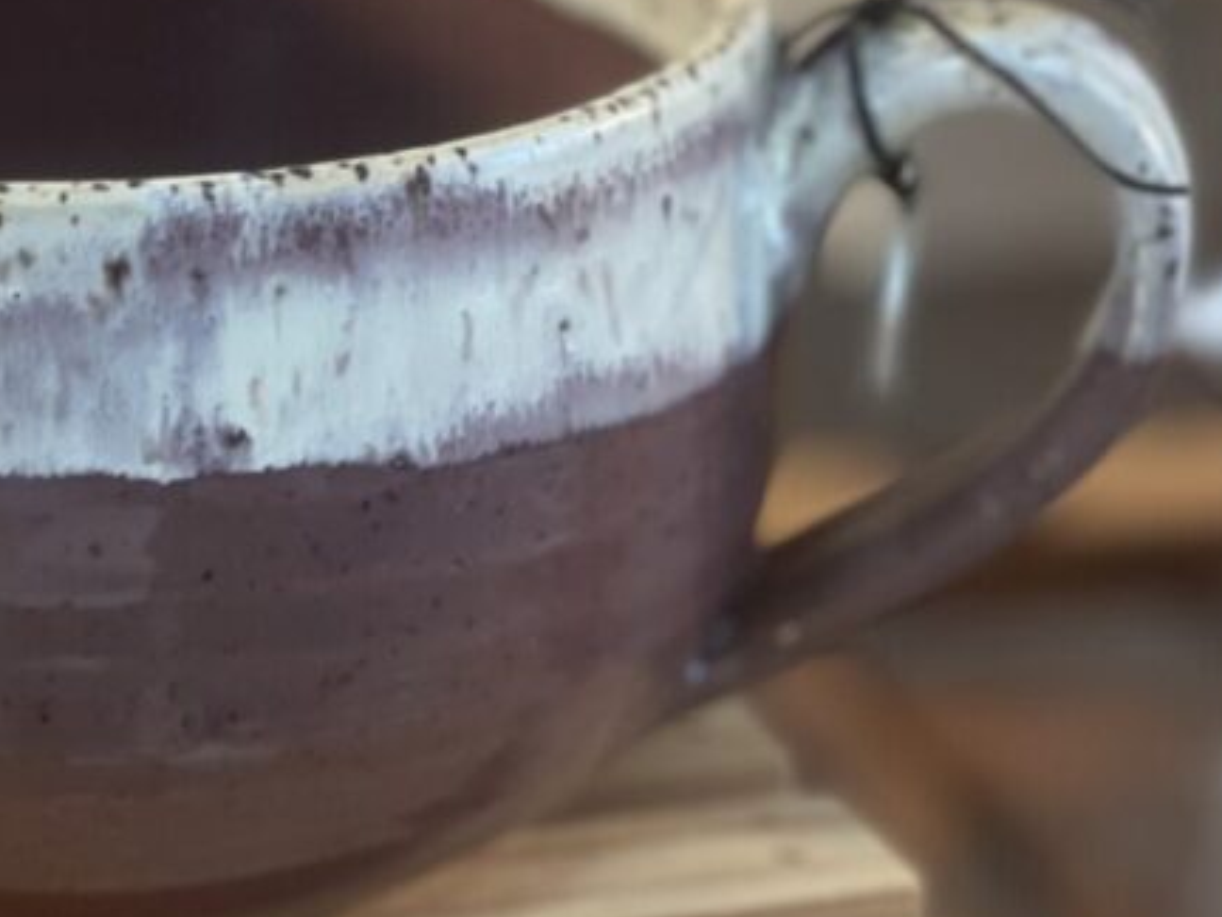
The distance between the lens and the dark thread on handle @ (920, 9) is 17.9 inches.
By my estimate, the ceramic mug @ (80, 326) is 16.2 inches from the camera.
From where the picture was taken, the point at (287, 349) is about 16.4 inches away.
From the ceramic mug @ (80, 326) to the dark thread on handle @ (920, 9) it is 3.3 inches.
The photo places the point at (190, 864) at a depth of 17.2 inches.
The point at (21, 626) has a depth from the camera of 16.5 inches.
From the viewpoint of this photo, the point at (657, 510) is 17.4 inches away.
